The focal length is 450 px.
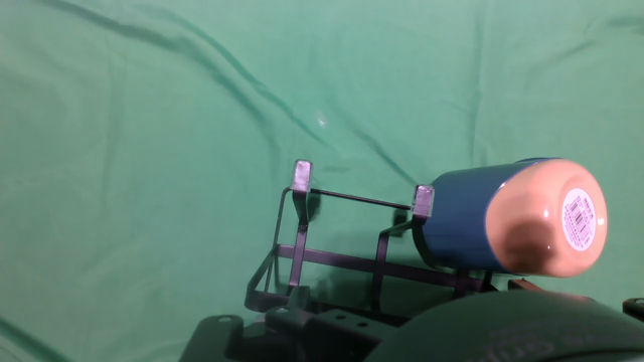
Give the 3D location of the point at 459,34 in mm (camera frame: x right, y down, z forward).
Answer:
(121, -137, 423)

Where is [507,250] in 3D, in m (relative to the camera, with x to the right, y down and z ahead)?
(0.120, 0.046, 0.306)

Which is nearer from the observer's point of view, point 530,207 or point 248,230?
point 530,207

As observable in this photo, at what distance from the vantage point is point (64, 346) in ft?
1.419

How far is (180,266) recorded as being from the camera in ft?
1.413

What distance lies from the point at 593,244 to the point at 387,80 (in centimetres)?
21.9

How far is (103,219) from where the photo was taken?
43.1 centimetres

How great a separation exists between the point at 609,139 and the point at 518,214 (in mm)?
198

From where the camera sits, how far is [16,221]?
0.432 metres

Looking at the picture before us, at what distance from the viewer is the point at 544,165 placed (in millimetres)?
303

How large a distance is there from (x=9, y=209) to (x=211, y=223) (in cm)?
19.2

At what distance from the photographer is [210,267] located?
430 mm

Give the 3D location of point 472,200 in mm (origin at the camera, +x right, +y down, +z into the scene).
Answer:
(103, 13, 325)

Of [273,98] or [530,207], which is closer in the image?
[530,207]

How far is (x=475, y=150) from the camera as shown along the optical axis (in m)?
0.425

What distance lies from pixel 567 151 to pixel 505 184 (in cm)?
15.8

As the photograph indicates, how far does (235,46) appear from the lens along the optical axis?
42.7cm

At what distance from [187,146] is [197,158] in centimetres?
1.5

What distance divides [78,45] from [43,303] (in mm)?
245

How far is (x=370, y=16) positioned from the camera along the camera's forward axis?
42.5 centimetres

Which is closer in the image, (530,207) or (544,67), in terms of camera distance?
(530,207)
